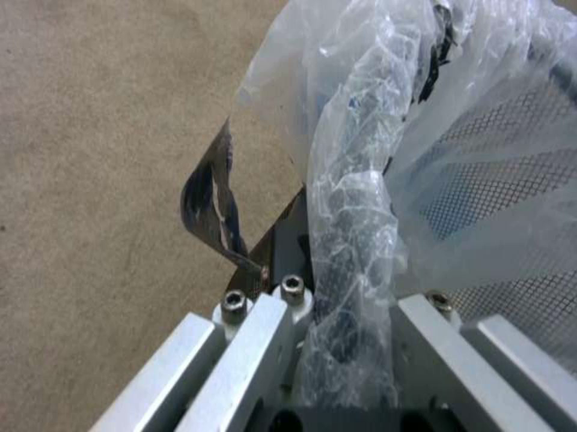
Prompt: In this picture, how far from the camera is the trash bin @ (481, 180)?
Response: Roughly 7.3 in.

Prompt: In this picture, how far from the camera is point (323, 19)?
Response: Roughly 4.7 in.

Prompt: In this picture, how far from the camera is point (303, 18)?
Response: Roughly 4.9 in.

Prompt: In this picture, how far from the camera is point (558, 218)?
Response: Roughly 6.9 in.

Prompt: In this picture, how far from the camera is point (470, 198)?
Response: Roughly 7.6 in.

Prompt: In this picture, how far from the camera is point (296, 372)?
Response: Roughly 3.9 in.

